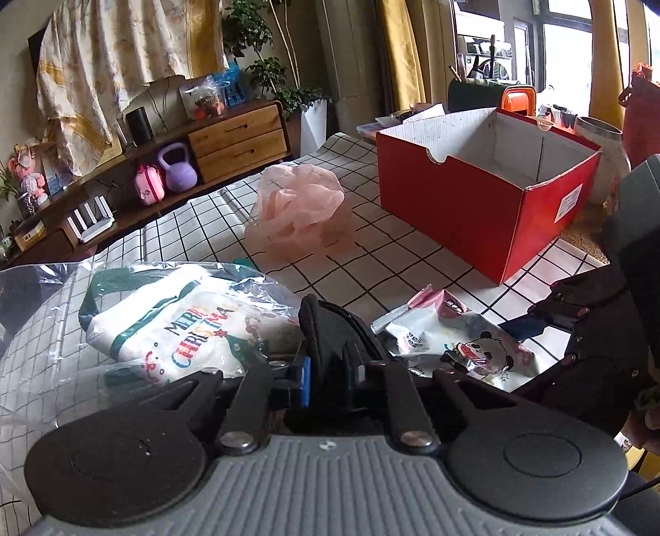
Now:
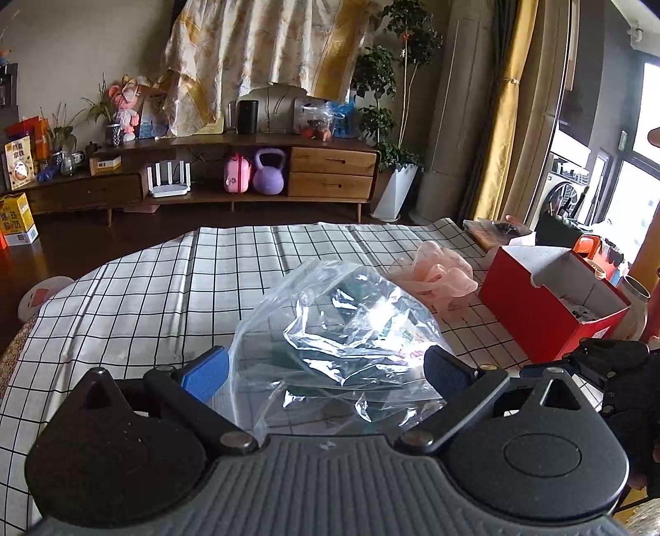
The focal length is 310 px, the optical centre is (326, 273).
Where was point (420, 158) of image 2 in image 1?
[325, 90]
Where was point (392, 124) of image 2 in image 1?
[283, 69]
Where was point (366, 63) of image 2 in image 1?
[231, 23]
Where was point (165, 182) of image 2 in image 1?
[90, 224]
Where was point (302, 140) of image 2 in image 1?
[198, 124]
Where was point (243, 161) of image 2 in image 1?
[150, 169]
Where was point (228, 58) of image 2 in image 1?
[98, 82]
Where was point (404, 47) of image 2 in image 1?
out of view
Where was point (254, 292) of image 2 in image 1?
hidden
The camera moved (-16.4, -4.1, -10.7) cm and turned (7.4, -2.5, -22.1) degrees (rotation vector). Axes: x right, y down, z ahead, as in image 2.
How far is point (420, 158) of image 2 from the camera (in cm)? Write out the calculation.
In image 1: (325, 90)
Lens distortion: too large to triangulate
Estimated depth ≈ 183.6 cm
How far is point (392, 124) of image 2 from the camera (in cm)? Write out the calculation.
In image 1: (283, 69)
Lens distortion: too large to triangulate
Estimated depth ≈ 167.8 cm
